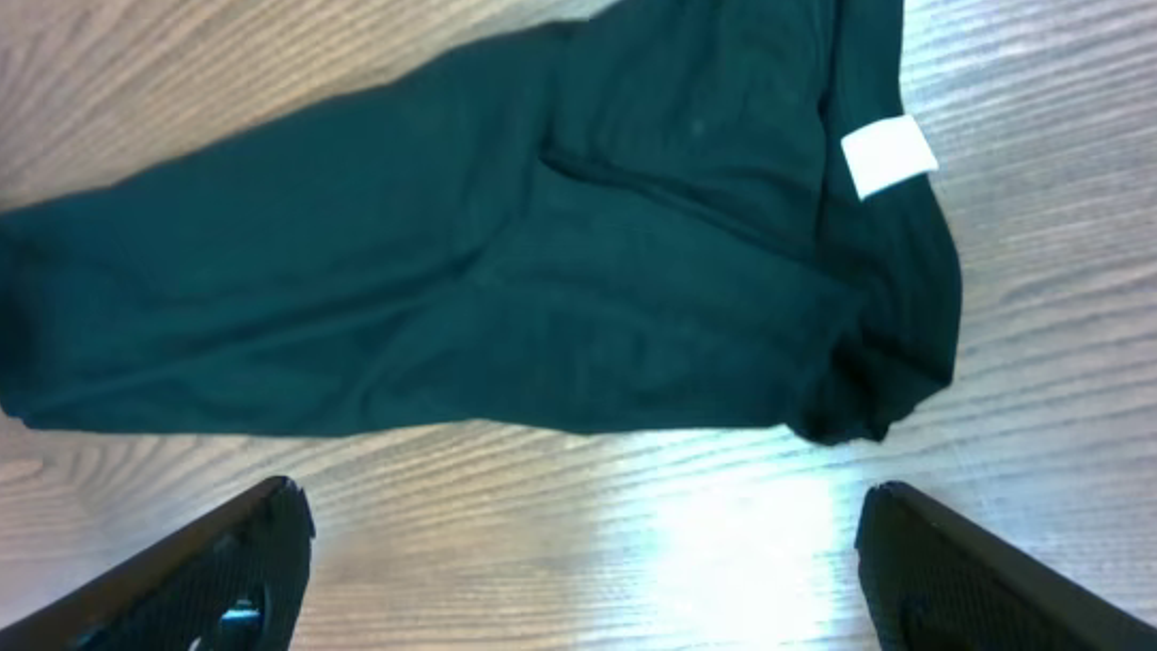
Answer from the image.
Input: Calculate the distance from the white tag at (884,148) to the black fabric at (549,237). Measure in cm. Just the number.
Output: 15.5
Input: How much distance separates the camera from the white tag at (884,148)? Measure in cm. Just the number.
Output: 29.8
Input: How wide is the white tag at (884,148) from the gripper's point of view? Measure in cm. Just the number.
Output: 3.3
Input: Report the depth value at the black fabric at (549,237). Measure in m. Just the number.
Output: 0.333
